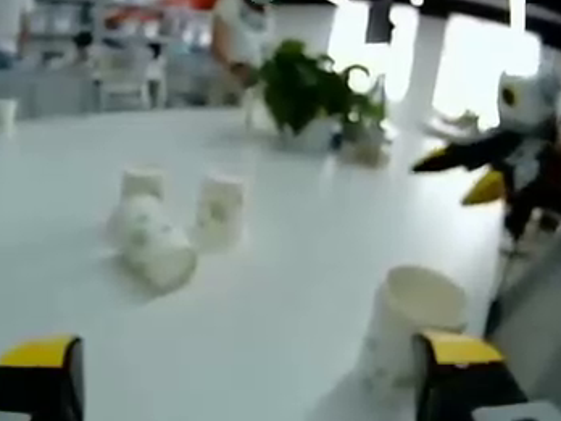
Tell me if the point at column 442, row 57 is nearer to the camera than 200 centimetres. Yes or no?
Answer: no
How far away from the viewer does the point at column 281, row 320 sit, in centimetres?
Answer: 32.1 centimetres
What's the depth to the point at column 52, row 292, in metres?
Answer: 0.274 metres
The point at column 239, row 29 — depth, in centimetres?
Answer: 166.5 centimetres
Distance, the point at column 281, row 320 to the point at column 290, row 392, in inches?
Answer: 3.4 inches
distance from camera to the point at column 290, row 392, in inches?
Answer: 9.6 inches
